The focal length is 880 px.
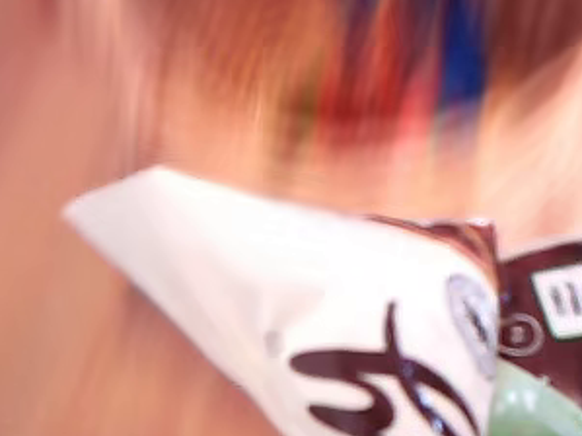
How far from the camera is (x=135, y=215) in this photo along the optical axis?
4.70 inches

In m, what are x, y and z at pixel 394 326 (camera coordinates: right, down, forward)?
(0.013, 0.013, 0.107)

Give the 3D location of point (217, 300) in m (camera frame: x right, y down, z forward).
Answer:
(-0.009, 0.011, 0.113)

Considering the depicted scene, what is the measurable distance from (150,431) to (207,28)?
0.571ft

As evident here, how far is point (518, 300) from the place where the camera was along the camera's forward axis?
0.143 metres

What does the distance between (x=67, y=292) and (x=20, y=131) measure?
100 mm

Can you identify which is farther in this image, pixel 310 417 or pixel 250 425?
pixel 250 425

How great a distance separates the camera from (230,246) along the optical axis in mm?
114

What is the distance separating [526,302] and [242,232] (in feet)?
0.177

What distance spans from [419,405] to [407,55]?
311 mm

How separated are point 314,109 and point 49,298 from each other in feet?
0.477

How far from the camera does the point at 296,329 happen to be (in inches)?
4.28

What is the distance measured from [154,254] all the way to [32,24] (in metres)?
0.415

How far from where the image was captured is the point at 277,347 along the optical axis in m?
0.109

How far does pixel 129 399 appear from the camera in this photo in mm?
373

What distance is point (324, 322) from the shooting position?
10.8 centimetres

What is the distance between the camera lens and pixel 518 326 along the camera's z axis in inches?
5.56

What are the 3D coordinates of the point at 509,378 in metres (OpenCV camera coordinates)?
(0.035, 0.026, 0.137)

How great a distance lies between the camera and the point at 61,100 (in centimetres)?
46.7
